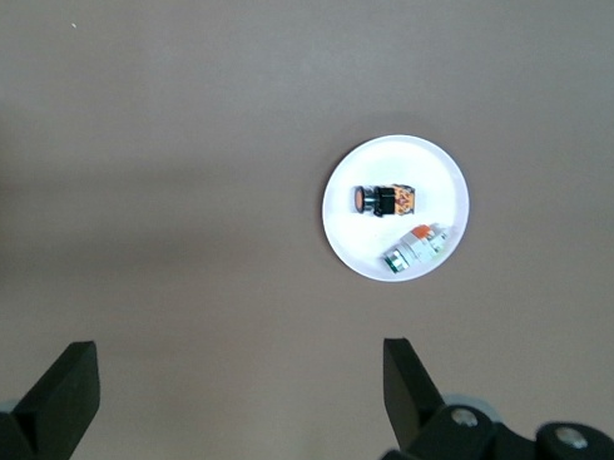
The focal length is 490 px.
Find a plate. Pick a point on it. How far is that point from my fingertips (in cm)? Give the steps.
Where the fingertips would meet: at (240, 349), depth ≈ 16.4 cm
Plate: at (392, 158), depth ≈ 60.7 cm
Forward = object depth − fingertip depth = 60.7 − 16.4 = 44.3 cm
Right of the fingertips ≈ 16.2 cm
Down from the fingertips ≈ -7.7 cm
Distance = √(forward² + right² + down²) = √(44.3² + 16.2² + (-7.7)²) = 47.8 cm
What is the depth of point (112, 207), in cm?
59.5
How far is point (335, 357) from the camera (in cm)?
64.1
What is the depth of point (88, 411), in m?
0.143
